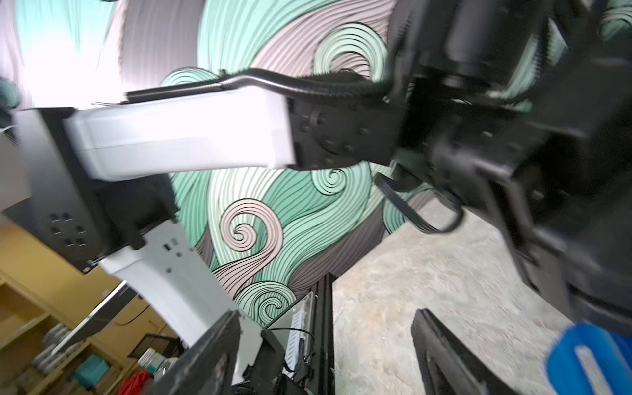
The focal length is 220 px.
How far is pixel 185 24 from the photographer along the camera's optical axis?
473 millimetres

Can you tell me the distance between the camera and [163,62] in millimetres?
490

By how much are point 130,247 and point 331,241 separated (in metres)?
0.447

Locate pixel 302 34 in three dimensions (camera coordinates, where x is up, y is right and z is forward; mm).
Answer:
(324, -41, 478)

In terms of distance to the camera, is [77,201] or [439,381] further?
[77,201]

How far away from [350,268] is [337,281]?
7.0cm

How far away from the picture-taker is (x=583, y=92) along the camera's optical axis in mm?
69

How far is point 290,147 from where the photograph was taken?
153mm

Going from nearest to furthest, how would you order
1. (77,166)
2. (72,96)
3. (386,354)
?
(77,166)
(386,354)
(72,96)

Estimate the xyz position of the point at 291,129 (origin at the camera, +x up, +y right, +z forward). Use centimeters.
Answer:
(4.1, -2.0, 14.8)

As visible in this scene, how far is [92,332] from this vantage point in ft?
2.239

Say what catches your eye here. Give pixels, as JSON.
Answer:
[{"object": "blue lid", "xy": [588, 358]}]

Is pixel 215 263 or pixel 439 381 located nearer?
pixel 439 381

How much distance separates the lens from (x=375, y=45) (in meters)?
0.482

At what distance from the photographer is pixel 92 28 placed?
476 millimetres

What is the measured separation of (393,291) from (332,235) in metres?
0.228

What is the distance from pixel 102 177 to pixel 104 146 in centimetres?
2.9

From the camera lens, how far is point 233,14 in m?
0.467
